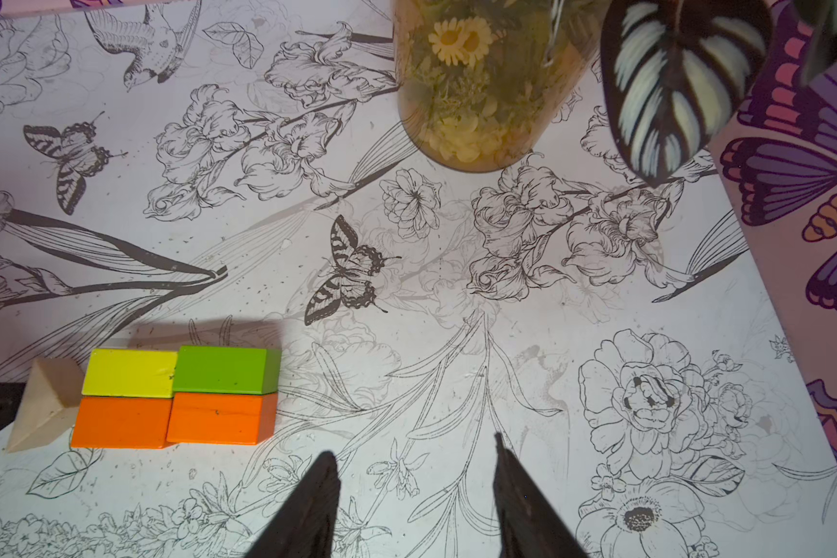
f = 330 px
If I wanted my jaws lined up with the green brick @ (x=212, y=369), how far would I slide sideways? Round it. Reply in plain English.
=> The left-right offset of the green brick @ (x=212, y=369) with respect to the end effector is 14cm left.
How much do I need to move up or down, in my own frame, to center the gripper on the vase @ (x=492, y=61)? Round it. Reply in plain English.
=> To line the gripper up with the vase @ (x=492, y=61) in its own frame, it must move 11cm up.
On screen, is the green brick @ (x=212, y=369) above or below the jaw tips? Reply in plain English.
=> The green brick @ (x=212, y=369) appears above the jaw tips in the frame.
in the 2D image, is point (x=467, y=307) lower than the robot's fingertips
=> No.
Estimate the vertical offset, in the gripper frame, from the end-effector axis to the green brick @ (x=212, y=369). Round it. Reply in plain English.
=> The up/down move of the end effector in its own frame that lines it up with the green brick @ (x=212, y=369) is 6cm down.
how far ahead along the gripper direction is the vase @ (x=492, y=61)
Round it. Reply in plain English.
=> Along the tool axis, the vase @ (x=492, y=61) sits beyond the tool tip by 18cm.
